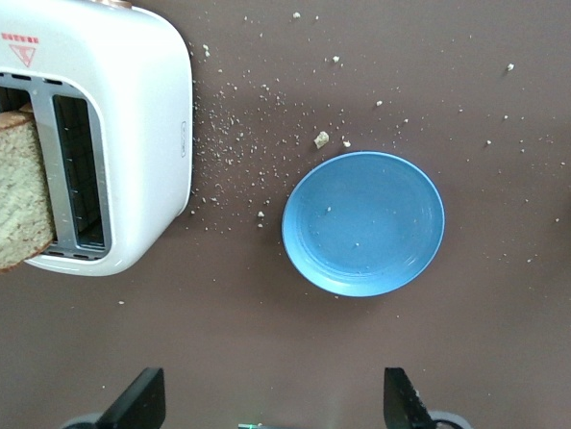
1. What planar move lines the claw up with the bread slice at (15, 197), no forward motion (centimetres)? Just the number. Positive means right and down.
-20.5, -8.0
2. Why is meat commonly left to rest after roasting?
Resting allows the meat to retain more of its juices when it is carved.
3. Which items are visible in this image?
Toaster, bread, plate, crumbs, table and gripper fingers.
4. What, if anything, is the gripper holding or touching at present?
The gripper does not appear to be holding or touching anything.
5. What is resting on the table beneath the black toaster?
The toaster is white, not black.
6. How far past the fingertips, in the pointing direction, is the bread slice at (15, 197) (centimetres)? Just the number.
12.3
